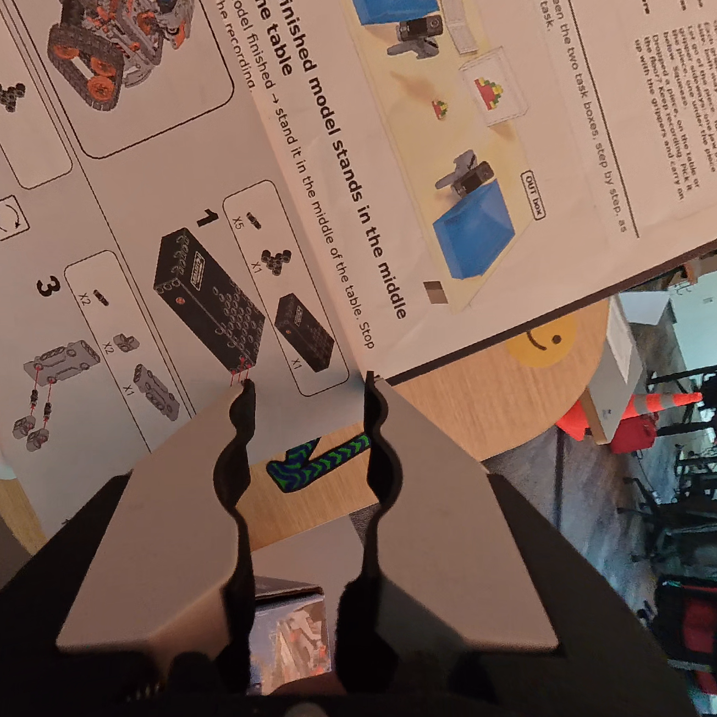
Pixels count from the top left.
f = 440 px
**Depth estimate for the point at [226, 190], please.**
5.9 inches

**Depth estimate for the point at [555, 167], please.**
6.7 inches

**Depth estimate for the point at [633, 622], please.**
2.6 inches

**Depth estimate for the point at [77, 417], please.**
5.6 inches

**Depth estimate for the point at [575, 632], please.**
2.5 inches

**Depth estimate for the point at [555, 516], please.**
104.0 inches

